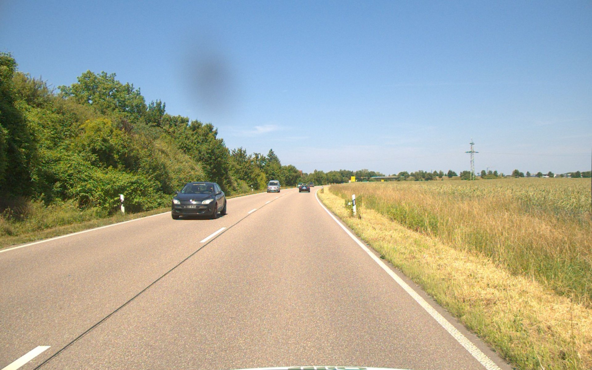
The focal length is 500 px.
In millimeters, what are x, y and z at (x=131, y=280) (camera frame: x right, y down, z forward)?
(-2629, 1457, 7729)

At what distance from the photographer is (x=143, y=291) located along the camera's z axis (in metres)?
6.93

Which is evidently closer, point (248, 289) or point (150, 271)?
point (248, 289)

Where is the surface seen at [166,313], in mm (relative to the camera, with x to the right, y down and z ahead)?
(-1580, 1472, 5862)

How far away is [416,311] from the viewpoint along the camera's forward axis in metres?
6.01

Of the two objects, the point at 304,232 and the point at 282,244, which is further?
the point at 304,232

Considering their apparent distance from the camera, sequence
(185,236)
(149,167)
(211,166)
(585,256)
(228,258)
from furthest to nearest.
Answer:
(211,166) → (149,167) → (185,236) → (228,258) → (585,256)

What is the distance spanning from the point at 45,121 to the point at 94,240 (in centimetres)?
1672

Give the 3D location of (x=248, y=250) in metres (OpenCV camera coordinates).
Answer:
(-1.16, 1.46, 11.07)

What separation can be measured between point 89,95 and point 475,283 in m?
54.5

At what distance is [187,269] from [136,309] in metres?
2.70

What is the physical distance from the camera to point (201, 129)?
57229 millimetres

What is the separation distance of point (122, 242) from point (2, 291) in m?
5.49

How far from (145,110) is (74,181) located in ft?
110

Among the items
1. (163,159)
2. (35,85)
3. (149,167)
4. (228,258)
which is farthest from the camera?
(163,159)

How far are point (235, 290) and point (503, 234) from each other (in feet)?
18.5

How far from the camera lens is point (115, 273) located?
8.30 meters

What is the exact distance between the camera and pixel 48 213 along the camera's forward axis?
19.7 metres

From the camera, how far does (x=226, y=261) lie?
31.4ft

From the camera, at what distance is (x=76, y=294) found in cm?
679

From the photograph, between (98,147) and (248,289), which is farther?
(98,147)

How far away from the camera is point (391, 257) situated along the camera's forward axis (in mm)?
9811

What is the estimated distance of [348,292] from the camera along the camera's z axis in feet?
22.8
